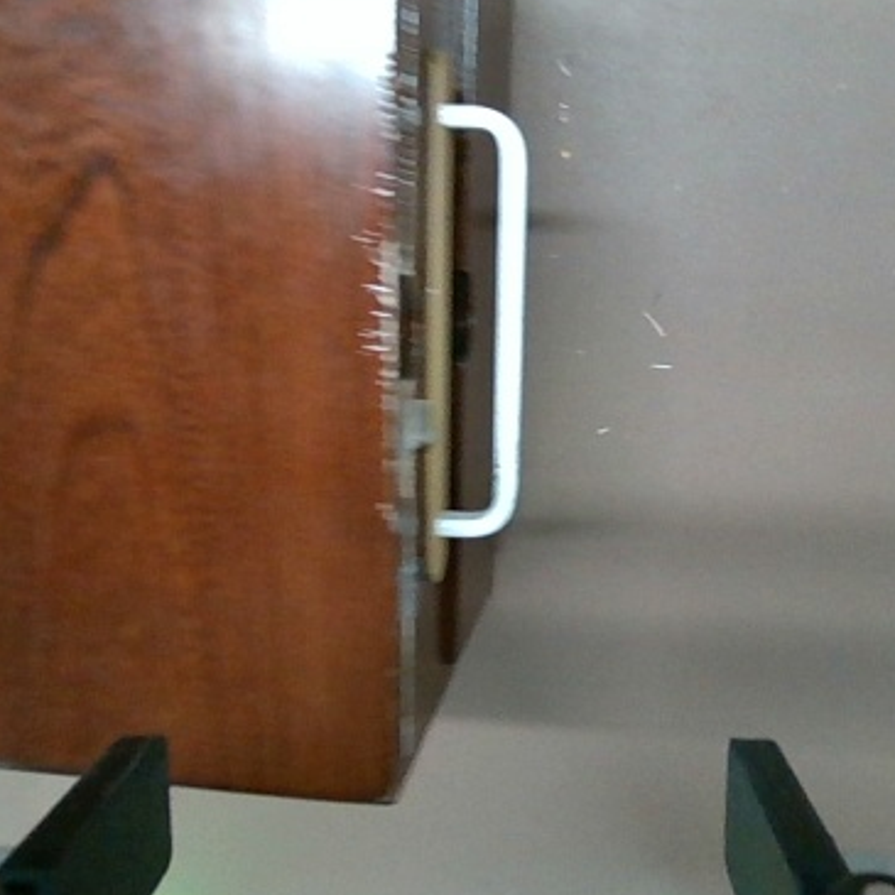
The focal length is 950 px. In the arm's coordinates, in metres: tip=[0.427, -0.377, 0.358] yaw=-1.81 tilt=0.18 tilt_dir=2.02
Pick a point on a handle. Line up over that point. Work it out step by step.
Handle: pixel (511, 324)
Spot straight below the gripper: (585, 382)
Error right in the image ≈ -0.018 m
Error up in the image ≈ 0.050 m
Image right, in the arm's axes = (cos(yaw), sin(yaw)) = (cos(-1.81), sin(-1.81)) = (-0.237, -0.972)
Image up, in the arm's axes = (-sin(yaw), cos(yaw)) = (0.972, -0.237)
Move = error right · image right + error up · image up = -0.018 · (-0.237, -0.972) + 0.050 · (0.972, -0.237) = (0.053, 0.006) m
New position = tip + move = (0.427, -0.377) + (0.053, 0.006) = (0.480, -0.371) m
Length of the move = √(0.053² + 0.006²) = 0.053 m
Lined up to begin with (within 0.02 m)? 0.053 ≥ 0.02, so no
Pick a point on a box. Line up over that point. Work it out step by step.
Box: pixel (64, 295)
Spot straight below the gripper: (585, 382)
Error right in the image ≈ -0.166 m
Error up in the image ≈ 0.068 m
Image right, in the arm's axes = (cos(yaw), sin(yaw)) = (cos(-1.81), sin(-1.81)) = (-0.237, -0.972)
Image up, in the arm's axes = (-sin(yaw), cos(yaw)) = (0.972, -0.237)
Move = error right · image right + error up · image up = -0.166 · (-0.237, -0.972) + 0.068 · (0.972, -0.237) = (0.105, 0.145) m
New position = tip + move = (0.427, -0.377) + (0.105, 0.145) = (0.532, -0.232) m
Length of the move = √(0.105² + 0.145²) = 0.179 m
Lined up to begin with (within 0.02 m)? 0.179 ≥ 0.02, so no
